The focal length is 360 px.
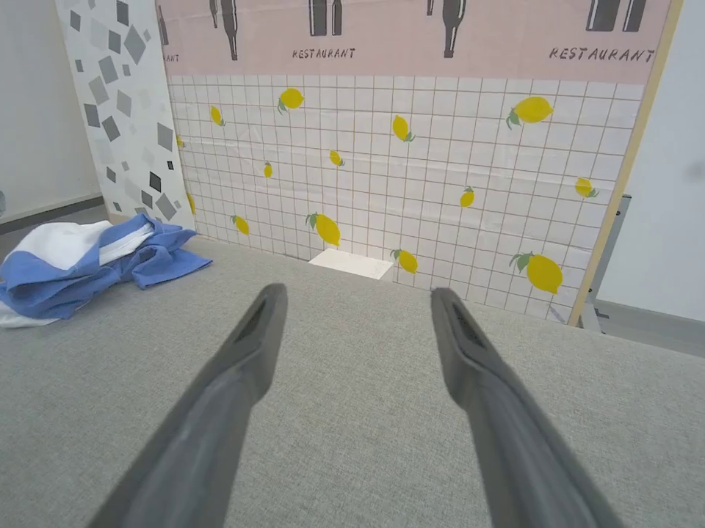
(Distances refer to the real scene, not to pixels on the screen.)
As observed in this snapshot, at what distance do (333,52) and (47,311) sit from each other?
80.2 cm

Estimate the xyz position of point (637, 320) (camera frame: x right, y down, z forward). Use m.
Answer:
(0.760, 0.150, 0.965)

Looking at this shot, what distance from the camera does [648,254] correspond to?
0.89 metres

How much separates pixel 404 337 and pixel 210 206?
3.587 feet

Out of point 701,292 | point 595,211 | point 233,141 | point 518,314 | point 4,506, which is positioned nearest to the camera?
point 4,506

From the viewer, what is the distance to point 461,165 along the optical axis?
33.34 inches

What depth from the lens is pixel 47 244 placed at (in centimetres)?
39.4

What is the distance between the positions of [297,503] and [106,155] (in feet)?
5.33

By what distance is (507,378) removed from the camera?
0.251ft

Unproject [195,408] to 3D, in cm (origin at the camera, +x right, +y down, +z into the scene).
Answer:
(-3.0, 2.8, 6.8)

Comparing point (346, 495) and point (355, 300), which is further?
point (355, 300)

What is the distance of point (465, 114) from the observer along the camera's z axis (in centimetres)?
79.9

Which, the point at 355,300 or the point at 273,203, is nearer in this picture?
the point at 355,300

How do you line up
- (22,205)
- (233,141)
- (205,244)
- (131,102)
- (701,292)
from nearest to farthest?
(205,244)
(701,292)
(233,141)
(131,102)
(22,205)

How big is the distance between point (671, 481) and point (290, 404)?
0.26m

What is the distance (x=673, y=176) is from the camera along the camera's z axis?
0.81 metres

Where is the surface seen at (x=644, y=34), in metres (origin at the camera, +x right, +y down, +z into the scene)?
(0.516, -0.406, 0.622)

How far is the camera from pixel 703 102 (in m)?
0.73

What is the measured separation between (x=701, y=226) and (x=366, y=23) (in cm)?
89.8

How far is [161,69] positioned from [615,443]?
1374 millimetres

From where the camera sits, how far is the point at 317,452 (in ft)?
0.81

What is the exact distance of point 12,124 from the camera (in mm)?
1464

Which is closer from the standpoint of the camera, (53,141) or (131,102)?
(131,102)
